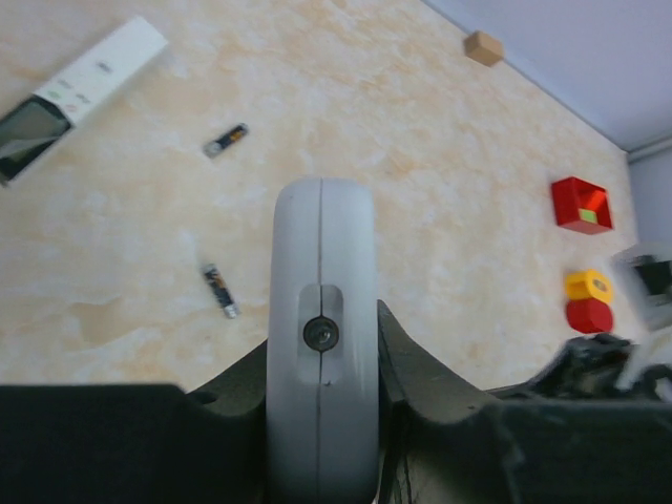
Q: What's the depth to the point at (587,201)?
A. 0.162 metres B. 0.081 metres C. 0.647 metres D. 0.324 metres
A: C.
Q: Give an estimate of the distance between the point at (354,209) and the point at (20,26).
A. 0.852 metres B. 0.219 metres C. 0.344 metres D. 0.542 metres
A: C.
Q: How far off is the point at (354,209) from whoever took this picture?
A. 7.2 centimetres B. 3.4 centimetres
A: A.
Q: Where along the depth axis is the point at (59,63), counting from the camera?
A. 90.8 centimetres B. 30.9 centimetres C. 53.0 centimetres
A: B.
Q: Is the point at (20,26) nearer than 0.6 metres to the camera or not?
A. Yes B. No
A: A.
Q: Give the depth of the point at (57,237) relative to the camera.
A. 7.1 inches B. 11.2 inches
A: B.
